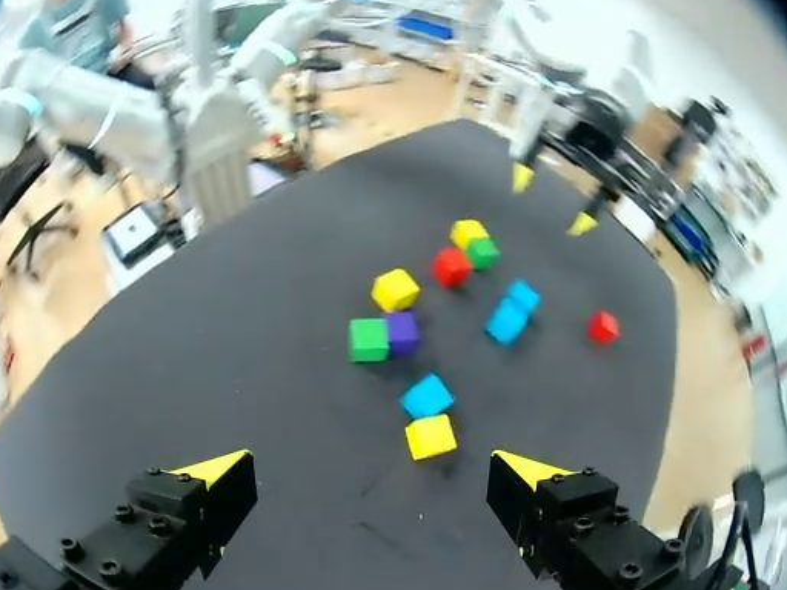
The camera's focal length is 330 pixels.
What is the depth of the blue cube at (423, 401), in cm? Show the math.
Real size ≈ 3.9 cm
Edges: (409, 413), (445, 386)
Size in the image = √((445 − 409)² + (413 − 386)²) = 45 px
Depth = focal length × real size ÷ size in the image = 330 × 3.9 ÷ 45 = 28.6 cm
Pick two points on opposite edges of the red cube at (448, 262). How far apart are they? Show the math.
Real size ≈ 4.5 cm
Edges: (441, 251), (462, 283)
Size in the image = √((462 − 441)² + (283 − 251)²) = 38 px
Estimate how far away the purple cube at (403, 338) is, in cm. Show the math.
Real size ≈ 4.1 cm
Edges: (399, 312), (406, 354)
Size in the image = √((406 − 399)² + (354 − 312)²) = 43 px
Depth = focal length × real size ÷ size in the image = 330 × 4.1 ÷ 43 = 31.5 cm
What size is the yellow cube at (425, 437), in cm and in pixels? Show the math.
Real size ≈ 4.0 cm
Edges: (407, 442), (452, 431)
Size in the image = √((452 − 407)² + (442 − 431)²) = 46 px
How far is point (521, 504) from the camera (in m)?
0.079
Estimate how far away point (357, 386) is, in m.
0.299
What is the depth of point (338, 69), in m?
1.487
